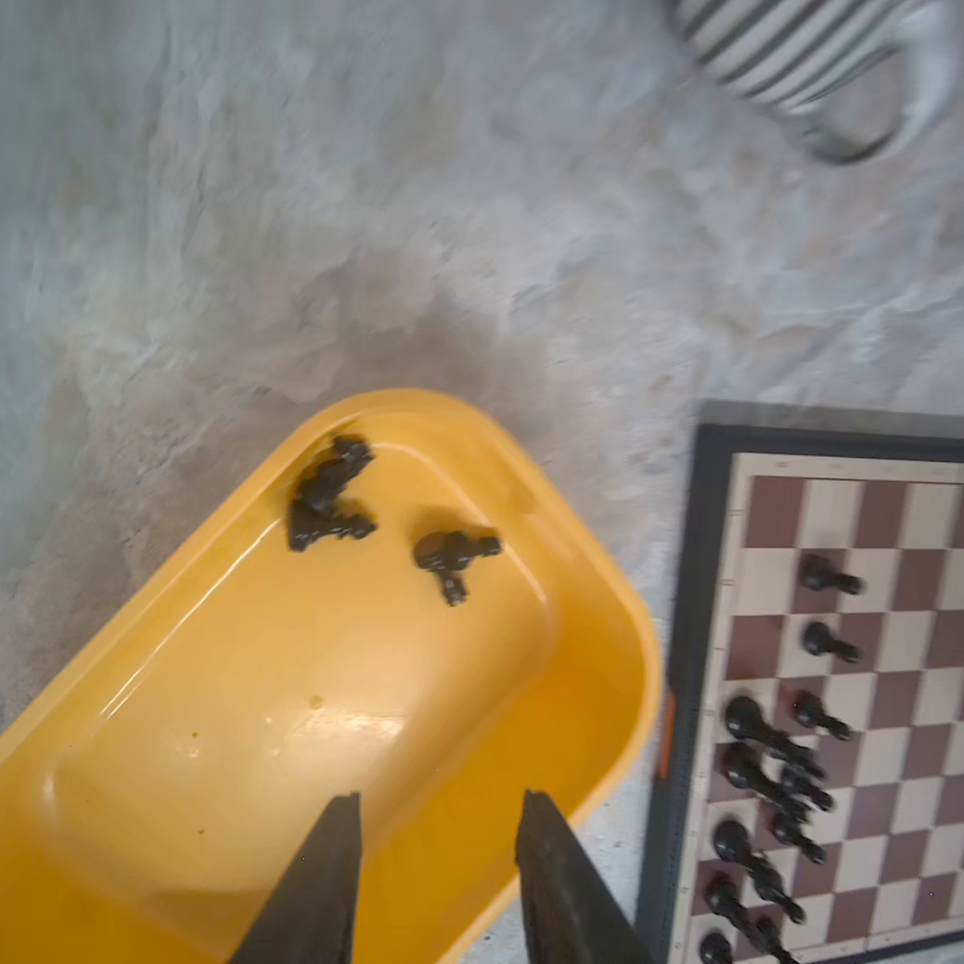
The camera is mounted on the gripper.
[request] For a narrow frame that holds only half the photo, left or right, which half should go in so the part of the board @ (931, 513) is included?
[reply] right
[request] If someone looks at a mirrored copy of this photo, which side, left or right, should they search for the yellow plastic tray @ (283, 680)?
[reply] right
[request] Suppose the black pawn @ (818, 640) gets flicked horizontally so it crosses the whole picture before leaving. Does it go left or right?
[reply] left
